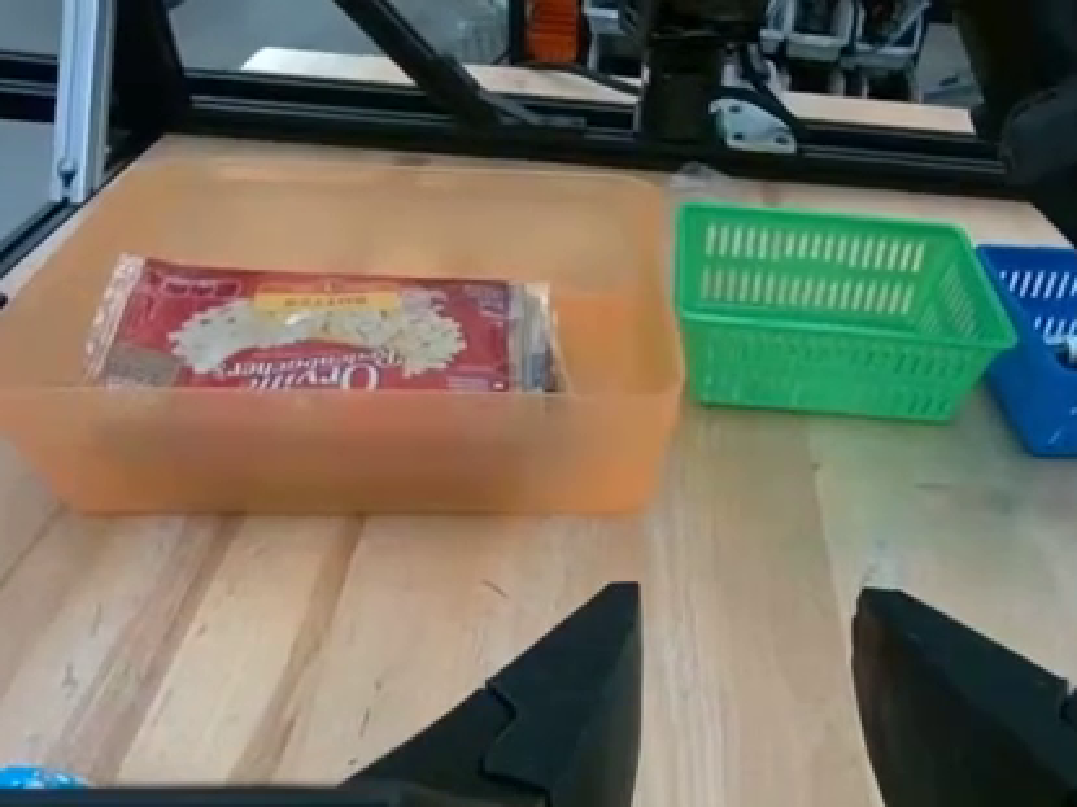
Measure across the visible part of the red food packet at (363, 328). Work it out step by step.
Physical span ≈ 18.3 cm
Opposite edges: (95, 320), (549, 334)
Span in the image = √((549 − 95)² + (334 − 320)²) = 454 px
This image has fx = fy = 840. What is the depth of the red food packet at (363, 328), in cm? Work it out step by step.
Distance = focal length × physical span ÷ span in the image = 840 × 18.3 ÷ 454 = 33.9 cm
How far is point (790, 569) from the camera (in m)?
0.332
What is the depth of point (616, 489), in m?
0.333
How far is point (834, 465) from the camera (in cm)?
38.0
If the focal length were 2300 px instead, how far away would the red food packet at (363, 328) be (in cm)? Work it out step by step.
Distance = focal length × physical span ÷ span in the image = 2300 × 18.3 ÷ 454 = 92.7 cm
